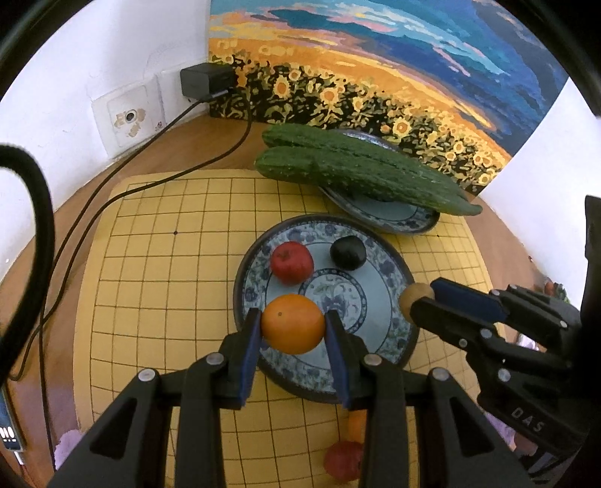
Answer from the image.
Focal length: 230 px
Q: i need the depth for the round orange fruit at (293, 324)
Options: 673 mm | 362 mm | 195 mm | 105 mm
A: 105 mm
Q: Could you work out the distance between the blue-patterned ceramic plate at (391, 345) and the red round fruit at (292, 262)?
Options: 178 mm | 58 mm | 102 mm
A: 102 mm
Q: How far away does the yellow grid board at (158, 285) sit from the point where this was shot?
Options: 157 mm | 97 mm
A: 157 mm
Q: Work out how far the spot at pixel (412, 154) is from the round orange fruit at (293, 324).
Options: 569 mm | 992 mm | 326 mm
A: 326 mm
